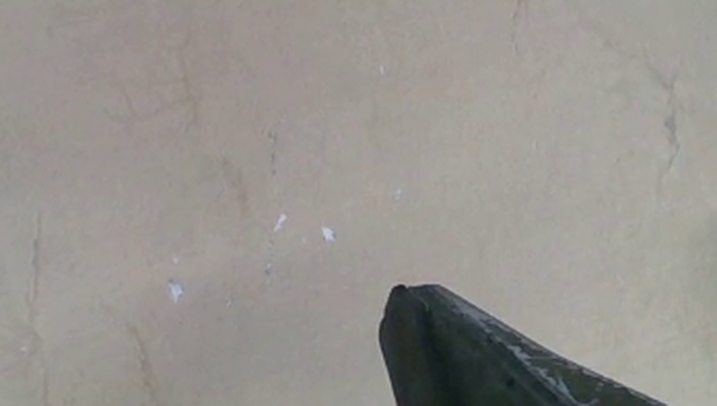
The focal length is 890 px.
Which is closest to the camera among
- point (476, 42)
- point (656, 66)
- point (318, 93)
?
point (318, 93)

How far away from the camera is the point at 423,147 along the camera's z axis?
41.3 centimetres

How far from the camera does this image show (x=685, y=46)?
1.563 ft

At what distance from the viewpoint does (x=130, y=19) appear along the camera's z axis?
37.1cm

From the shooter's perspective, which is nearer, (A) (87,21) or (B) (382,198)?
(A) (87,21)

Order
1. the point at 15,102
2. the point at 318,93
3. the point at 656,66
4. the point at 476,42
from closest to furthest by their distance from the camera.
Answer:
1. the point at 15,102
2. the point at 318,93
3. the point at 476,42
4. the point at 656,66

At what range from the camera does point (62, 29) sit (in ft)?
1.178

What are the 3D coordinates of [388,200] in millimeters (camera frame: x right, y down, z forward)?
(11, -1, 402)

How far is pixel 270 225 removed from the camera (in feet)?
1.246

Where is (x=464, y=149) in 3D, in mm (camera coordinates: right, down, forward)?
(46, -25, 421)

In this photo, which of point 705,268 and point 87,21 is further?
point 705,268

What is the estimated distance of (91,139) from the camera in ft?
1.170

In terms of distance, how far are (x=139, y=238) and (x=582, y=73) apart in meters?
0.230

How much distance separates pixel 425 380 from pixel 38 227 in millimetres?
239

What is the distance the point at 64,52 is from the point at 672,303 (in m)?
0.301

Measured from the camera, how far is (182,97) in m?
0.374

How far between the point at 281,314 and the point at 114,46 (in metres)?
0.134

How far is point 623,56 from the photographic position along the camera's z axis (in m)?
0.462

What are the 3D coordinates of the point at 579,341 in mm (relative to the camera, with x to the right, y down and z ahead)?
(96, 61, 425)

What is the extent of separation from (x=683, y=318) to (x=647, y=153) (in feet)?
0.258

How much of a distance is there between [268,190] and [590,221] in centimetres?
15.5

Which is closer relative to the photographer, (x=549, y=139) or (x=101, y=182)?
(x=101, y=182)

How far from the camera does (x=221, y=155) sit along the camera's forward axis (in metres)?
0.377
